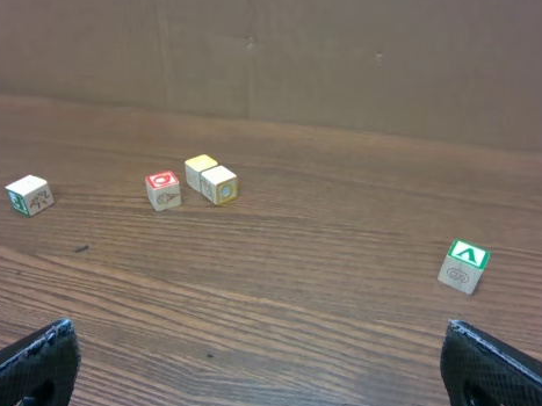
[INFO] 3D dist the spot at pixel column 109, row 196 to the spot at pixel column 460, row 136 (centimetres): 49.4
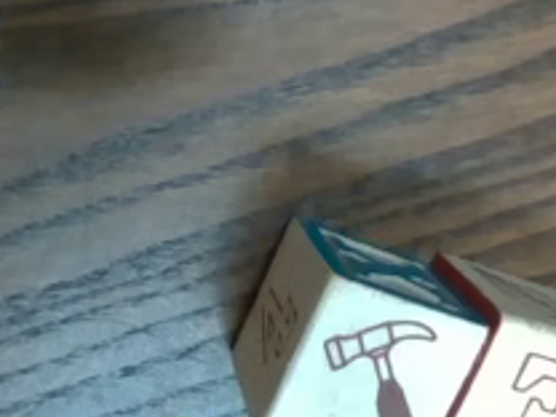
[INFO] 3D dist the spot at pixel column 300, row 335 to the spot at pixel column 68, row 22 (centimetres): 6.3
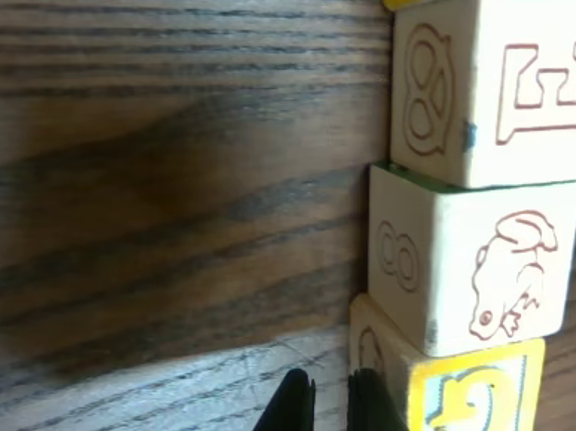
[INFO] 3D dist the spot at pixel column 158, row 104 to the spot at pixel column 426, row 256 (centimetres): 5.5
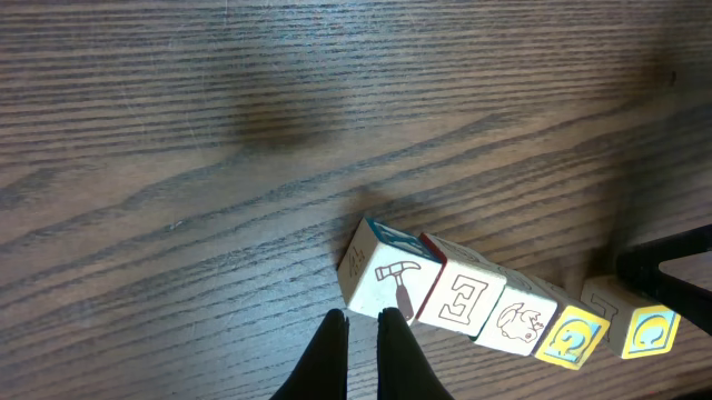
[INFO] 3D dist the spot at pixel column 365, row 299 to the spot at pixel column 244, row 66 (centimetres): 9.9
